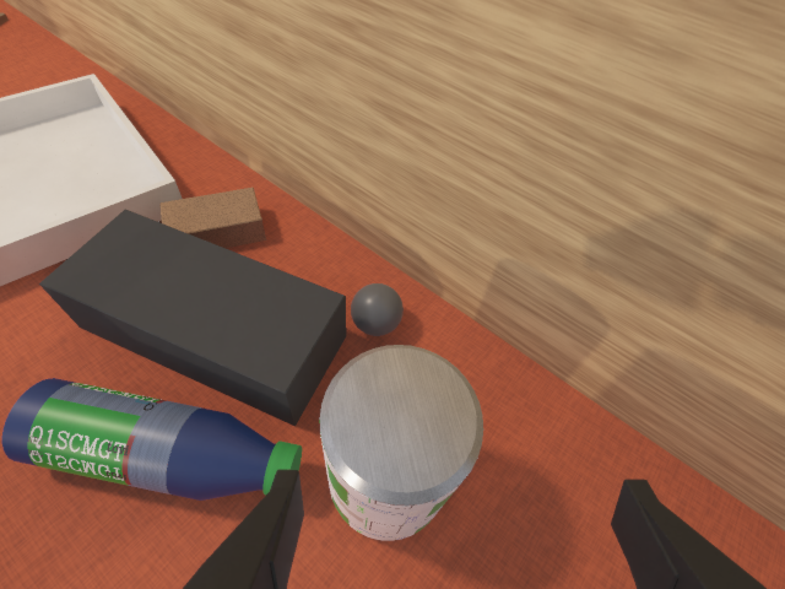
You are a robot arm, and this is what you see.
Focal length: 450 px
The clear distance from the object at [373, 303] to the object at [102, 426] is 9.4 cm.
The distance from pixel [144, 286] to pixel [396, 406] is 19.7 cm.
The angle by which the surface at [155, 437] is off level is 6 deg.
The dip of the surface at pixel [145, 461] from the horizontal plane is 37 deg.
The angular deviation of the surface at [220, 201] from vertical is 90 deg.
